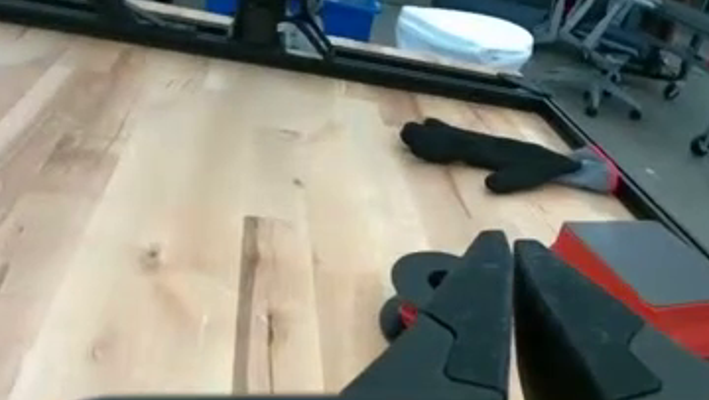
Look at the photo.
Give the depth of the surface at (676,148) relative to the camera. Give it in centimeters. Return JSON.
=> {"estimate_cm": 322.1}
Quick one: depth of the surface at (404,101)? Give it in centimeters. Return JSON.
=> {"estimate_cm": 73.3}
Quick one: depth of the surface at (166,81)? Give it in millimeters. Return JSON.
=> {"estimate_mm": 637}
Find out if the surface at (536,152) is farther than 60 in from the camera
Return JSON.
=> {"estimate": false}
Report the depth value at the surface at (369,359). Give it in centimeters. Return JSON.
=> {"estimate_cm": 35.5}
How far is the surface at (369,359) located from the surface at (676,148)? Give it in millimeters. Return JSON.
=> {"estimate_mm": 3366}
